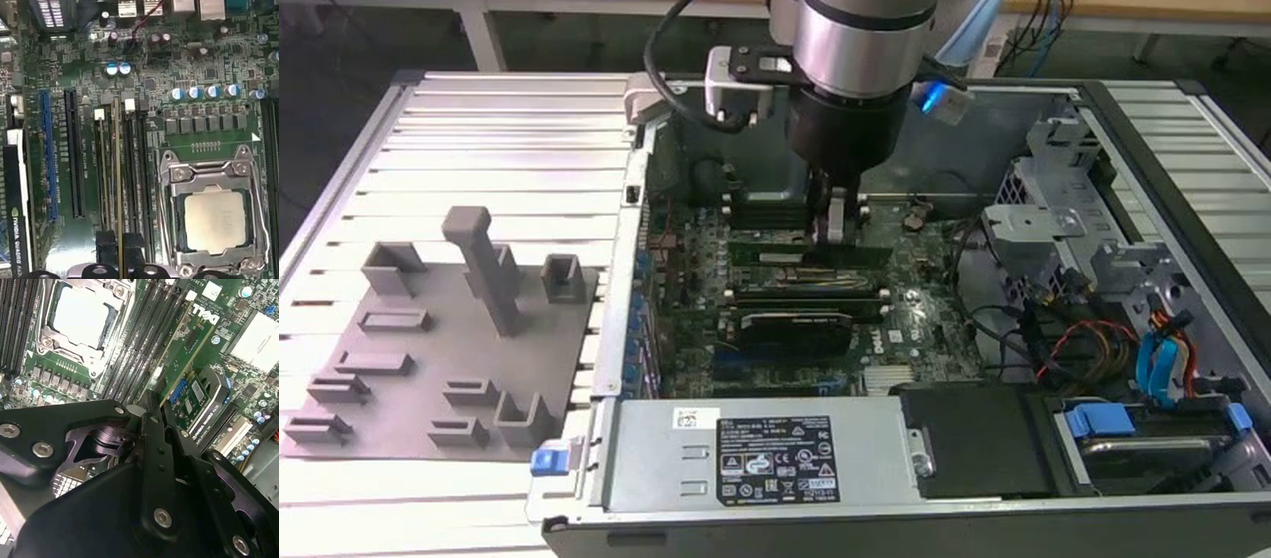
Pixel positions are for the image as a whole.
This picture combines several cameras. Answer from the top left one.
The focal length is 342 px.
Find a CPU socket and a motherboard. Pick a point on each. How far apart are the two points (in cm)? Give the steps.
CPU socket: at (214, 218), depth ≈ 24.2 cm
Motherboard: at (80, 59), depth ≈ 24.7 cm
Gap in the image plane ≈ 14.9 cm
Depth gap = 24.7 − 24.2 = 0.5 cm
Total distance = √(gap in the image plane² + depth gap²) = √(14.9² + 0.5²) = 14.9 cm
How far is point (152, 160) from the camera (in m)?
0.248
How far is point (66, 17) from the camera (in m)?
0.215
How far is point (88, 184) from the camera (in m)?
0.245
